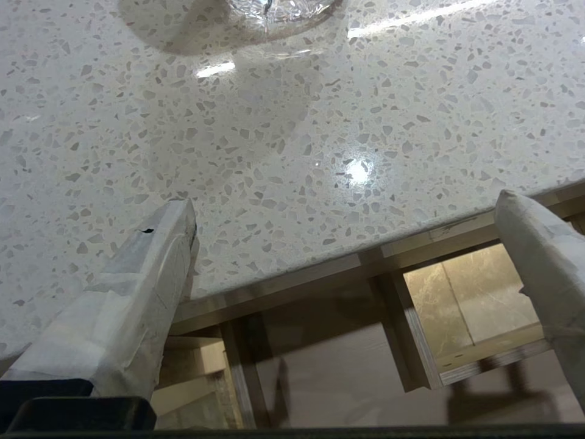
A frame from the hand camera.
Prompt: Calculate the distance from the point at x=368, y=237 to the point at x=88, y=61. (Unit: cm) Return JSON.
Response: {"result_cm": 14.4}

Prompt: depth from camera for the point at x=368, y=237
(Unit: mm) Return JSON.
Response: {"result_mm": 146}

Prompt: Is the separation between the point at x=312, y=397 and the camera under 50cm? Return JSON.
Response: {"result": false}

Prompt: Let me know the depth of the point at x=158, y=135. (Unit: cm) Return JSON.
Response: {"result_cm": 16.4}

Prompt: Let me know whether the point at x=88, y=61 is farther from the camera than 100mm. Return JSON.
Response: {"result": true}

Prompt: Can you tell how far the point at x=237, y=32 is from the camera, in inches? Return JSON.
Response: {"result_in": 7.0}

